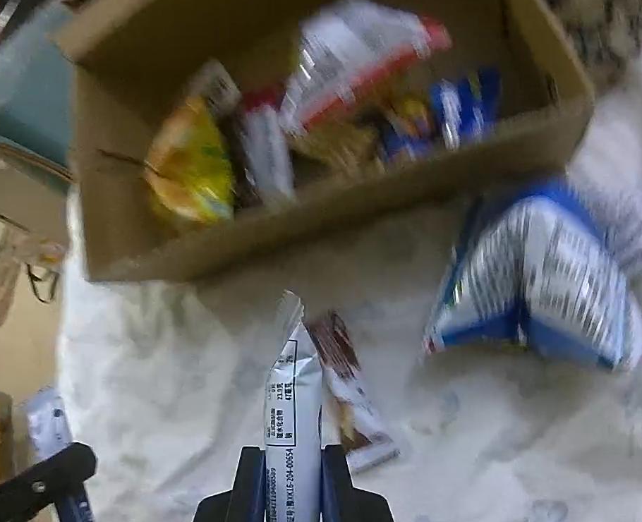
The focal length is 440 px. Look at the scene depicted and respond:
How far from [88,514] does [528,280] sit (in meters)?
0.214

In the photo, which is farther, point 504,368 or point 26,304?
point 26,304

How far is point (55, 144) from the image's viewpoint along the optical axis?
54.3cm

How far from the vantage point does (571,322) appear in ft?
0.437

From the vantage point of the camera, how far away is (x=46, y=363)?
51.58 inches

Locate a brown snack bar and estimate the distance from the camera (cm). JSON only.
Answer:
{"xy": [353, 389], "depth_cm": 20.5}

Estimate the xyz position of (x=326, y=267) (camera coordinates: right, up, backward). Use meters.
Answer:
(0.003, -0.004, -0.259)

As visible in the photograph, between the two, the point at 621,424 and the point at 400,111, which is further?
the point at 400,111

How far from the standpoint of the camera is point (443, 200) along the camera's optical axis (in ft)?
0.788

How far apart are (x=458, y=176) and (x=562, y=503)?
0.500 feet

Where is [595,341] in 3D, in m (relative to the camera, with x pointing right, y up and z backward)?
(0.095, -0.023, -0.126)

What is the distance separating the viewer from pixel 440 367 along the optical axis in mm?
199

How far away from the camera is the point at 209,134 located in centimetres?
25.9

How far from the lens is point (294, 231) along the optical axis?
0.241 metres

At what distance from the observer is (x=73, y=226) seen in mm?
501

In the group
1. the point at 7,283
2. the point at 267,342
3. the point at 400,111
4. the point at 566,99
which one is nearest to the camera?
the point at 566,99

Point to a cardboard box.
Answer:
(296, 233)

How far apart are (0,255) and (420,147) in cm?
283.1

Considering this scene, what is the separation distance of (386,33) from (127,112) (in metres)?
0.209
